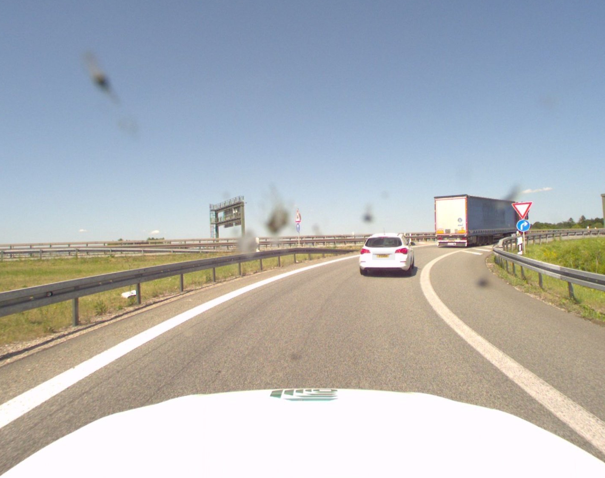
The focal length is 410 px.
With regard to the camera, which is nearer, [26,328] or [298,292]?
[26,328]

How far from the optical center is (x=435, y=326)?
257 inches

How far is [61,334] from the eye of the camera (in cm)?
600

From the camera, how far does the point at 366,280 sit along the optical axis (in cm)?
1293

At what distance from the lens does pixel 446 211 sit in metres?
31.9

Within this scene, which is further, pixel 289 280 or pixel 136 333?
pixel 289 280

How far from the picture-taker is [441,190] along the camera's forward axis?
32.1 metres

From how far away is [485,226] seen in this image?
34.2 meters

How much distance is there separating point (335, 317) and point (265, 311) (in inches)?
53.3

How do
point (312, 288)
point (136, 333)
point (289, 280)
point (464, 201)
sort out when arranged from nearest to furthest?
point (136, 333), point (312, 288), point (289, 280), point (464, 201)

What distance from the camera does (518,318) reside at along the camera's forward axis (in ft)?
23.7

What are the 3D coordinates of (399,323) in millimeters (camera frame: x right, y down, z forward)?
(1591, 1375, 6840)

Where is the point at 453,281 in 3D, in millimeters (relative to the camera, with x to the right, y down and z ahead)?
(4491, 1253, 12337)

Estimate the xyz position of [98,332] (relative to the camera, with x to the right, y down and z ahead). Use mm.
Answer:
(-2983, 1349, 6007)

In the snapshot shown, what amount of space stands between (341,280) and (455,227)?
21008mm

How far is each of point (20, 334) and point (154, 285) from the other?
5.69m

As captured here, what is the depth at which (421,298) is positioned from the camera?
9245mm

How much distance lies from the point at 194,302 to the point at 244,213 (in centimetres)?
7083

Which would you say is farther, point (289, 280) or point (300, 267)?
point (300, 267)

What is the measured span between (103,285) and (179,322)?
5.93 ft

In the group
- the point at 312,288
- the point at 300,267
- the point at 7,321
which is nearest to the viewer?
the point at 7,321

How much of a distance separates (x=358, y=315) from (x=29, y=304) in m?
5.14

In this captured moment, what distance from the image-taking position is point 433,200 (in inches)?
1274
